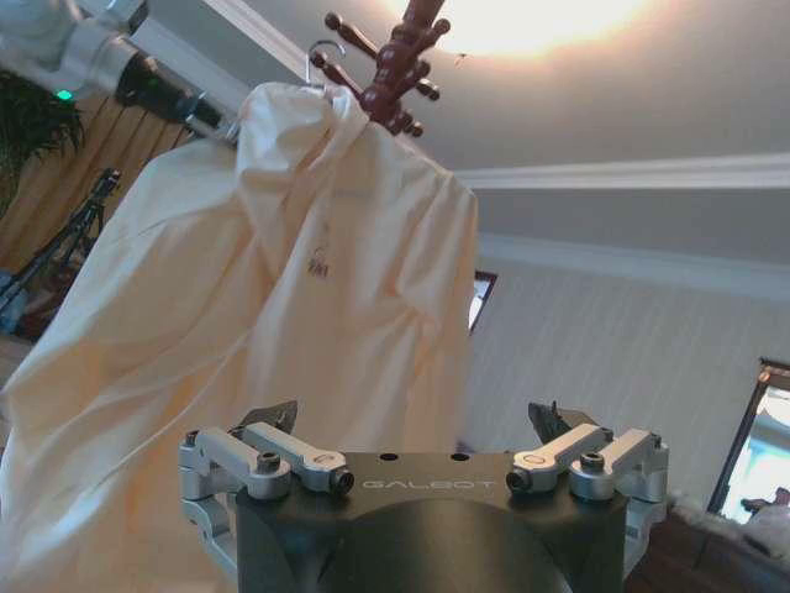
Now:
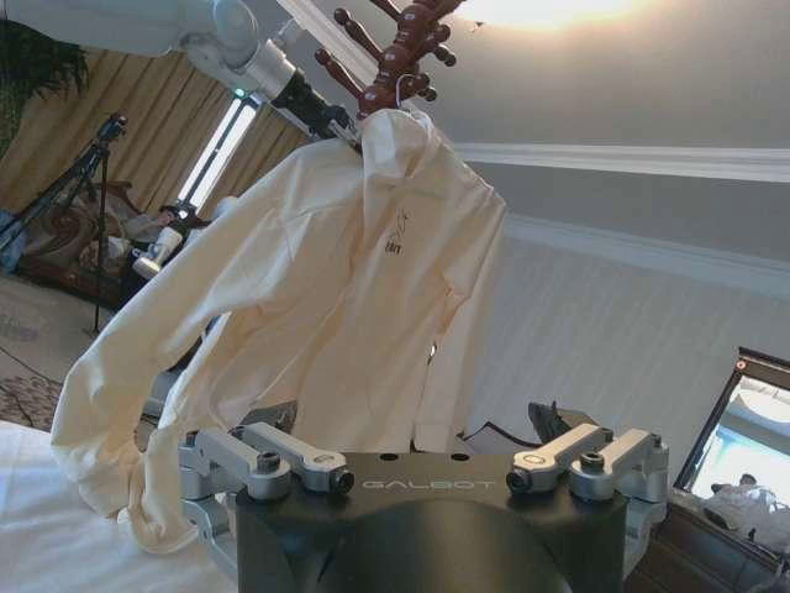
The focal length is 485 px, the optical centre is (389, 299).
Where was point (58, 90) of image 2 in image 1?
[55, 150]
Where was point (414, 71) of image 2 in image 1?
[396, 109]
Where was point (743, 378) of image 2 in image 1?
[768, 389]
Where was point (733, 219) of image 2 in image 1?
[738, 227]
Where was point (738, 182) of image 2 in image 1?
[740, 190]
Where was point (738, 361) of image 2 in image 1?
[761, 373]
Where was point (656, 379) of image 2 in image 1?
[675, 397]
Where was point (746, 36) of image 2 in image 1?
[731, 47]
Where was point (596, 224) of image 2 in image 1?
[598, 241]
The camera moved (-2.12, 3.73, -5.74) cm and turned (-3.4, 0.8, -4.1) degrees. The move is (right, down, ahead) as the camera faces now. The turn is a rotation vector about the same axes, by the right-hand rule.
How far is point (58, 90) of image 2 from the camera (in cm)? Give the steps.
Same point in image 1: (55, 150)
Lens distortion: small
Corrected for the turn = (55, 150) rotated by (3.4, -0.8, 4.1) degrees = (50, 92)
Disparity in x = 50 - 58 = -8 px, too small to triangulate
Depth by eye ≈ 375.0 cm
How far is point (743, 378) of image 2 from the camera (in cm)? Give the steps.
Same point in image 1: (768, 389)
Lens distortion: small
Corrected for the turn = (768, 389) rotated by (3.4, -0.8, 4.1) degrees = (747, 385)
Disparity in y = 385 - 378 = 7 px, too small to triangulate
Depth by eye ≈ 289.0 cm
